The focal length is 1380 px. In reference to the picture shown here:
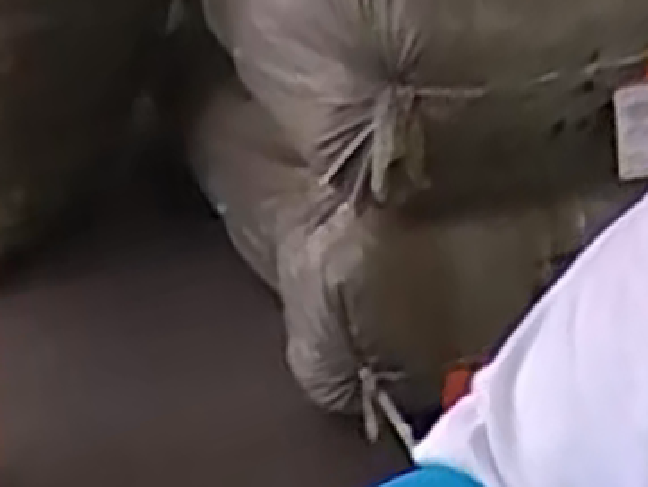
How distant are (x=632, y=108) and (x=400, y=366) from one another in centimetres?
36.8

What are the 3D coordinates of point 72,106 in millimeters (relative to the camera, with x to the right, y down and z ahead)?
(-305, -166, 1656)

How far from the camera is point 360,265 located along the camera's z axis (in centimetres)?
141.2

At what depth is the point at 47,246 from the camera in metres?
1.669

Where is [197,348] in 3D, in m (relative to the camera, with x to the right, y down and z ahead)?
(-0.163, 0.135, 1.789)

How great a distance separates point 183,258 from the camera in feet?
5.836

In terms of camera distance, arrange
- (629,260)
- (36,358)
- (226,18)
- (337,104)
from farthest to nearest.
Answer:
(36,358)
(226,18)
(337,104)
(629,260)

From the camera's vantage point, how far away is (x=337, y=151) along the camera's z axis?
1.332 m

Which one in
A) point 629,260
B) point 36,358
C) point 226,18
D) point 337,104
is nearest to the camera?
point 629,260

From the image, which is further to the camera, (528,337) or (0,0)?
(0,0)

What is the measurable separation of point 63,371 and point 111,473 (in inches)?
9.50

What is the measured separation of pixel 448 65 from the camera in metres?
1.284

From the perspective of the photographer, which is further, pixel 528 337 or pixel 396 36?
pixel 396 36

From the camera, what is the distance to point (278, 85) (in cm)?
128.4

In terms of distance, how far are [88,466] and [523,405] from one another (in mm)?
1158

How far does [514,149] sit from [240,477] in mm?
476

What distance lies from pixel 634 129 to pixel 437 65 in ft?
0.622

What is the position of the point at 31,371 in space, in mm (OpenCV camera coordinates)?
(-358, 158, 1682)

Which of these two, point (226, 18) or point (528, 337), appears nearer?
point (528, 337)

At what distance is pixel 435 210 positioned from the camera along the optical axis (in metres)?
1.408

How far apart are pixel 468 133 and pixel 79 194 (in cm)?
57.0

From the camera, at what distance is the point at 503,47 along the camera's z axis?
1280mm

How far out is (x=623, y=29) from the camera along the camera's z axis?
1314mm
